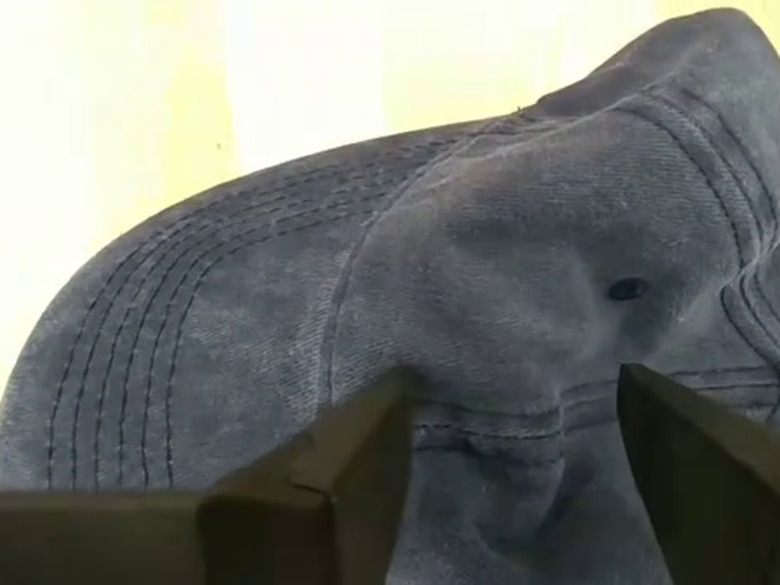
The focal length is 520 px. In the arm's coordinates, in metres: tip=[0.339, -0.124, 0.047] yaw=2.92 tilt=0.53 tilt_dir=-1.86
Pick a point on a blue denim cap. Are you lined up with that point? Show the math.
Blue denim cap: pixel (476, 325)
Going straight down, the gripper lands at: (510, 387)
Error right in the picture ~ -0.008 m
Error up in the picture ~ 0.013 m
Picture right, in the arm's axes = (cos(yaw), sin(yaw)) = (cos(2.92), sin(2.92)) = (-0.976, 0.220)
Picture up, in the arm's axes = (-sin(yaw), cos(yaw)) = (-0.220, -0.976)
Move = error right * picture right + error up * picture up = -0.008 * (-0.976, 0.220) + 0.013 * (-0.220, -0.976) = (0.005, -0.014) m
Target = tip + move = (0.339, -0.124) + (0.005, -0.014) = (0.344, -0.138) m
Distance to move = sqrt(0.005**2 + (-0.014)**2) = 0.015 m
Lined up (within 0.02 m)? 0.015 < 0.02, so yes
